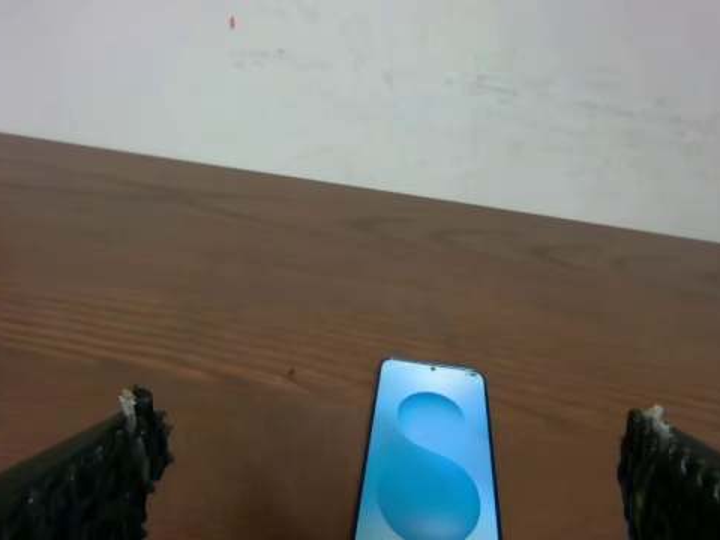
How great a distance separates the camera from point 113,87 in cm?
58.3

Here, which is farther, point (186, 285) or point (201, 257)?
point (201, 257)

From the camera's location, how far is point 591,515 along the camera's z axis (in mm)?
262

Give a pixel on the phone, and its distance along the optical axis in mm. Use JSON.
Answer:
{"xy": [423, 465], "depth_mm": 271}

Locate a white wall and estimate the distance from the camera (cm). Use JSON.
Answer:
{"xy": [515, 104], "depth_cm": 54.0}

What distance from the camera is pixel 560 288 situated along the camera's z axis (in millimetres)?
459

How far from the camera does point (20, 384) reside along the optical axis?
0.31 metres

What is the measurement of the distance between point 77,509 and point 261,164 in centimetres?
56.3

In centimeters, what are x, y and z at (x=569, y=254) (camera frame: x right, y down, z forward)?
(23.1, -1.8, 52.2)

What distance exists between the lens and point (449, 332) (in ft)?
1.27

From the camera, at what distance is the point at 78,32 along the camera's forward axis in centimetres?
55.7

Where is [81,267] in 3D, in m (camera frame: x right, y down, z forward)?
(-0.226, -0.002, 0.414)

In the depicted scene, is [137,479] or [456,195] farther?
[456,195]

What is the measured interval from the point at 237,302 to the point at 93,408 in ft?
0.42

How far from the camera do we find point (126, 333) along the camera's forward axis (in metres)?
0.35

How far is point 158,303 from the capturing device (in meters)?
0.38

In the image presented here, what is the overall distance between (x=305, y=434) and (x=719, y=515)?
0.25 m

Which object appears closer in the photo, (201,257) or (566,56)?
(201,257)

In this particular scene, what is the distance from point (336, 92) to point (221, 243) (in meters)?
0.22
